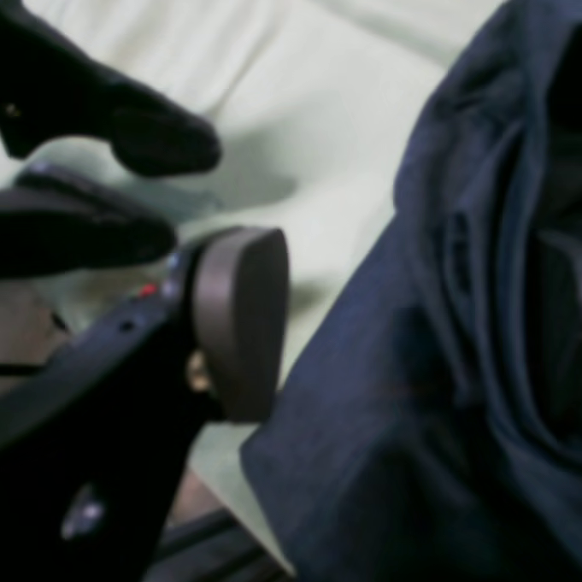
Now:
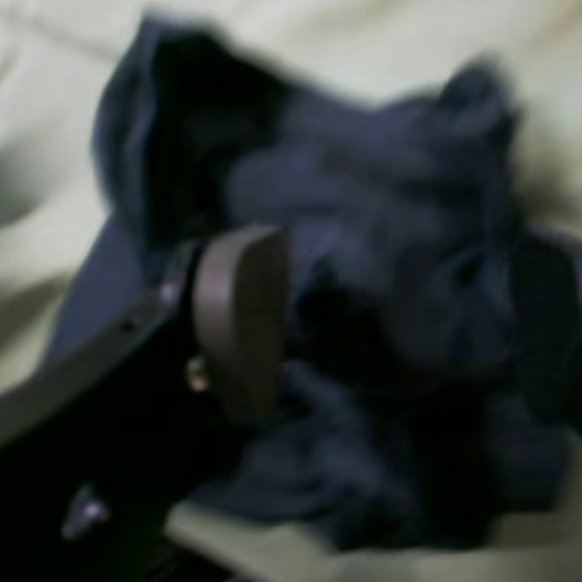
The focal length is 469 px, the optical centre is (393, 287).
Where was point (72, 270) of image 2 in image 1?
[323, 278]
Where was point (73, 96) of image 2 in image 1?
[346, 71]
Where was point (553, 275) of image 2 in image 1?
on the gripper
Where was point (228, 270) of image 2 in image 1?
on the gripper
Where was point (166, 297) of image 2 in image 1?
on the gripper
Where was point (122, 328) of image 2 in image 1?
on the gripper
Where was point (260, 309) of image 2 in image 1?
on the gripper
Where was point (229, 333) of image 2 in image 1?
on the gripper
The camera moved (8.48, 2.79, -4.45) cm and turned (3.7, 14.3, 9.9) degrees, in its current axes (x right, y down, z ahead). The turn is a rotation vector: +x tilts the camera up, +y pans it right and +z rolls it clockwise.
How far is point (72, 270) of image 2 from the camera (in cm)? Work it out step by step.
Same point in image 1: (323, 278)
Lens distortion: small
Corrected for the turn = (323, 278) rotated by (-3.7, -14.3, -9.9) degrees = (198, 332)
Disparity in x = 198 - 72 = 126 px
Pixels from centre = 198 - 393 = -195 px
Depth = (focal length * move right - pixels from centre * move ahead) / disparity = (469 * 8.48 - (-195) * (-4.45)) / 126 = (3977.12 - 867.75) / 126 = 3109.37 / 126 = 24.7 cm
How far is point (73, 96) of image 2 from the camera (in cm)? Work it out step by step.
Same point in image 1: (346, 71)
Lens distortion: small
Corrected for the turn = (346, 71) rotated by (-3.7, -14.3, -9.9) degrees = (189, 115)
Disparity in x = 189 - 73 = 116 px
Pixels from centre = 189 - 393 = -204 px
Depth = (focal length * move right - pixels from centre * move ahead) / disparity = (469 * 8.48 - (-204) * (-4.45)) / 116 = (3977.12 - 907.8) / 116 = 3069.32 / 116 = 26.5 cm
